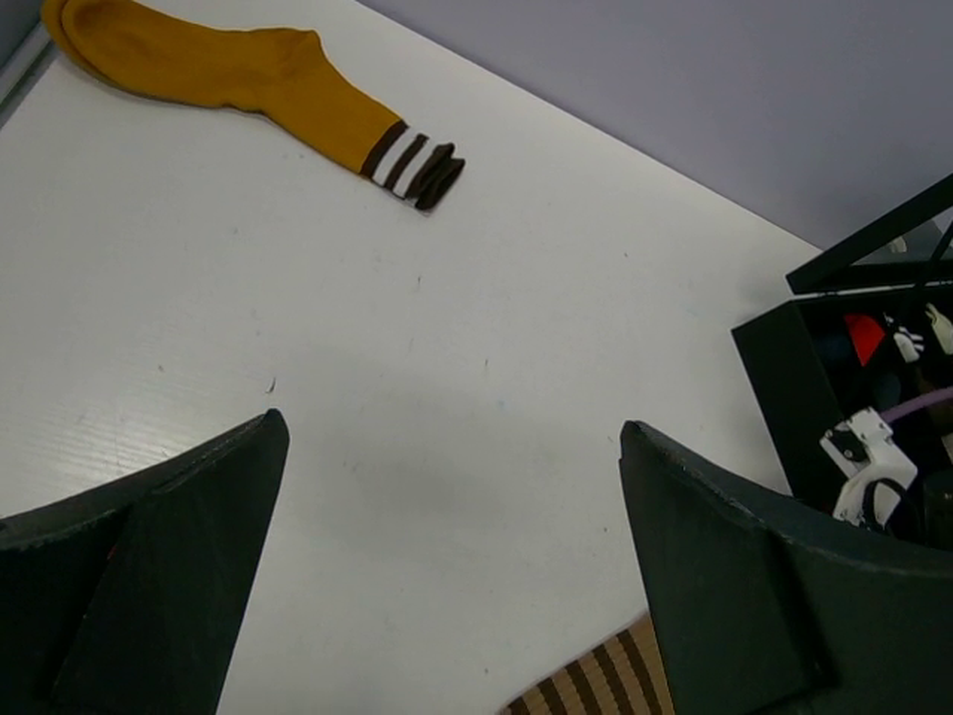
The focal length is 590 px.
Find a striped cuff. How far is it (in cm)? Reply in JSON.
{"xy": [414, 167], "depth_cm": 50.1}
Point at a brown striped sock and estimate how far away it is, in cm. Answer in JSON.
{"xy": [620, 677], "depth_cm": 42.3}
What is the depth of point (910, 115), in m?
0.551
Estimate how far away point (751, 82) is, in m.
0.551
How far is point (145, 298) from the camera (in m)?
0.385
